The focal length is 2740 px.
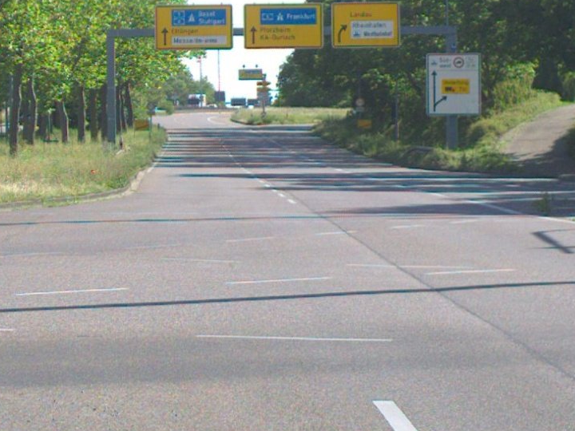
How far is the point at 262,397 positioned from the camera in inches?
627

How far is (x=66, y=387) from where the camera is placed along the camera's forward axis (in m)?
16.4

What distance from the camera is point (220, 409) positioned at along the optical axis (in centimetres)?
1521

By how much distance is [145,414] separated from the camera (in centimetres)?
1500

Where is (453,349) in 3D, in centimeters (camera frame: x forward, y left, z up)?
(1942, -117, -94)

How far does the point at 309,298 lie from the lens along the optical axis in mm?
25161

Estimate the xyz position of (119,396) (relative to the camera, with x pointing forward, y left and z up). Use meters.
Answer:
(15.97, 0.98, -1.05)

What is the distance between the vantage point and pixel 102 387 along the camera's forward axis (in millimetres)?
16432

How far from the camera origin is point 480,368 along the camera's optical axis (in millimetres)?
18015

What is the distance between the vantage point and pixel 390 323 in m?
21.8

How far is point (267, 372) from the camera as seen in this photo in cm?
1764

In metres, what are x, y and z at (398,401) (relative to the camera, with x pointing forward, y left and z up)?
(15.84, -0.64, -1.06)
